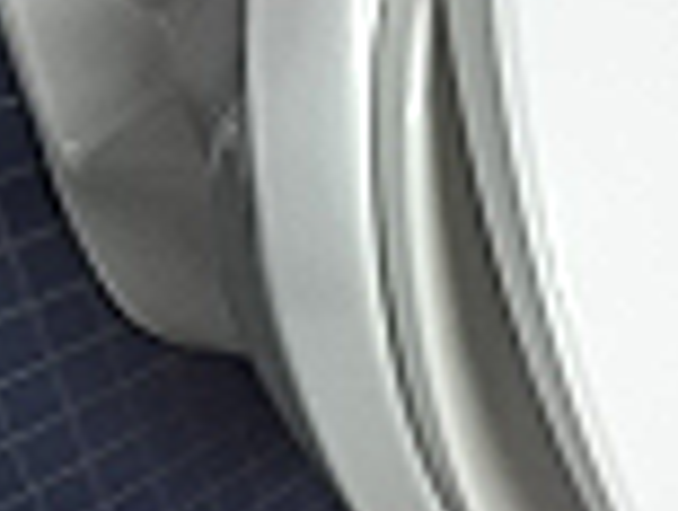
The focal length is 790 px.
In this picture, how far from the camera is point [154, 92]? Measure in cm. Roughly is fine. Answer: 65 centimeters.
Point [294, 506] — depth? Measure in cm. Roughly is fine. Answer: 84 centimeters.
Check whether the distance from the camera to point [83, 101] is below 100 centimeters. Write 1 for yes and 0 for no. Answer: 1
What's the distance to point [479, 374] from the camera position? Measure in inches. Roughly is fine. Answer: 12 inches.
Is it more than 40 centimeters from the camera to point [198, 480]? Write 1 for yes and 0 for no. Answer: 1
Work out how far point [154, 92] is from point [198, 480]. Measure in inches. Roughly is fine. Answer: 14 inches.
